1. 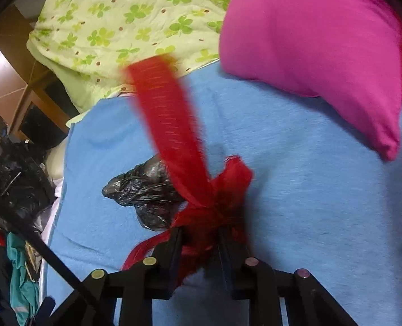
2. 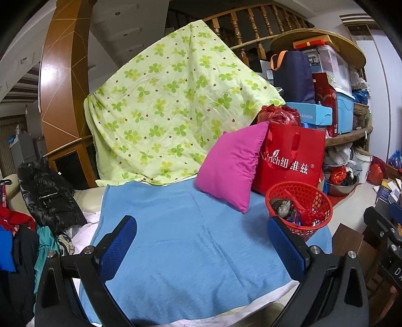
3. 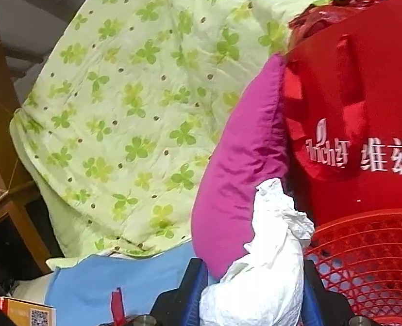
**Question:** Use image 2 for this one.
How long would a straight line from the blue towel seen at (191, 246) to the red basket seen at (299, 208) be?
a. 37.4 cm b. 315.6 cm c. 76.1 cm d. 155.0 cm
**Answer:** a. 37.4 cm

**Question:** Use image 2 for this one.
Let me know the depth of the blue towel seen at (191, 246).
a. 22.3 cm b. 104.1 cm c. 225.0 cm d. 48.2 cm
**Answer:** d. 48.2 cm

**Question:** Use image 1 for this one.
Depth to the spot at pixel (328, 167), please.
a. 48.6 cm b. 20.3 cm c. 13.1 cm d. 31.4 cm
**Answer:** c. 13.1 cm

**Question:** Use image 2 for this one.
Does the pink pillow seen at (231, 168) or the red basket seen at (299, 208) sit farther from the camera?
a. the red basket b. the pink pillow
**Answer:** b. the pink pillow

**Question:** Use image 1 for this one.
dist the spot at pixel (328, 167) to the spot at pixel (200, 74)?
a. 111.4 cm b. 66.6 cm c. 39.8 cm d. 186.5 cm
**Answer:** c. 39.8 cm

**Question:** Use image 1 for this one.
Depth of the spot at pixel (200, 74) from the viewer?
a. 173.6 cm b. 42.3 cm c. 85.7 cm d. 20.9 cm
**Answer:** b. 42.3 cm

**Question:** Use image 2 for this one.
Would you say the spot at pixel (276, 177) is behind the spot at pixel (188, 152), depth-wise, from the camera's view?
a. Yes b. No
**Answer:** b. No

